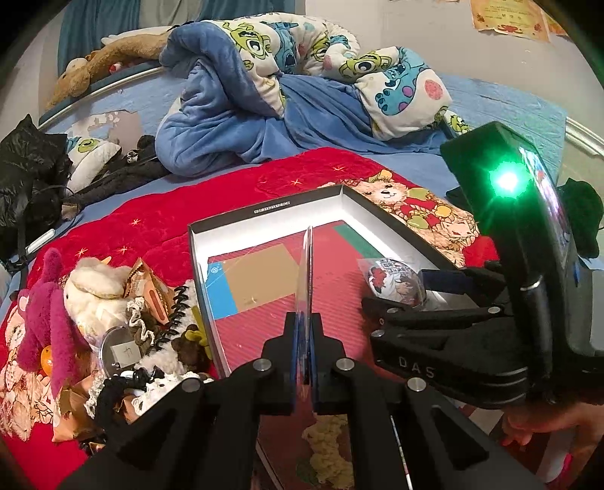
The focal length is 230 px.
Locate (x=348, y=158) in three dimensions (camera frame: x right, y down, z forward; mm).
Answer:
(116, -253, 533)

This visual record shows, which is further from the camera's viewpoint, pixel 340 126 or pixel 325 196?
pixel 340 126

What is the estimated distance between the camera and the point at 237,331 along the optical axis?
179 mm

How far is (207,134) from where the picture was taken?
53.5 centimetres

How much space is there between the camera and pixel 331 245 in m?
0.263

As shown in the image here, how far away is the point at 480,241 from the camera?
0.852 ft

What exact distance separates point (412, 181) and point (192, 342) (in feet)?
1.701

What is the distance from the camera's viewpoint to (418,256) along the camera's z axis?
221 millimetres

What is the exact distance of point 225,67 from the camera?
437 mm

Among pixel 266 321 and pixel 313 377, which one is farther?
pixel 266 321

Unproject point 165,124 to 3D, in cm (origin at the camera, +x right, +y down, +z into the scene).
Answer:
(-41.3, -40.5, 52.1)

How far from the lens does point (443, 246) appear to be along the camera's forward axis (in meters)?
0.262

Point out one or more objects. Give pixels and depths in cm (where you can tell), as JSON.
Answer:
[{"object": "thin card", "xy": [308, 279]}, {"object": "hair clip", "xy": [179, 317], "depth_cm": 16.3}, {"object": "round mirror", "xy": [121, 349]}, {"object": "blue quilt", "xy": [264, 94], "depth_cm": 54.3}, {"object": "black bag", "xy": [26, 181]}, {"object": "box", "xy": [264, 217], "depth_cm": 28.2}]

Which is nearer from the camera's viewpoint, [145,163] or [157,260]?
[157,260]

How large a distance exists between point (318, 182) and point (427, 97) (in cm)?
58.1

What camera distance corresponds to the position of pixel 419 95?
559mm

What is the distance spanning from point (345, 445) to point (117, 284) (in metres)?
0.214

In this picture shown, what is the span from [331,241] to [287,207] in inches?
2.89
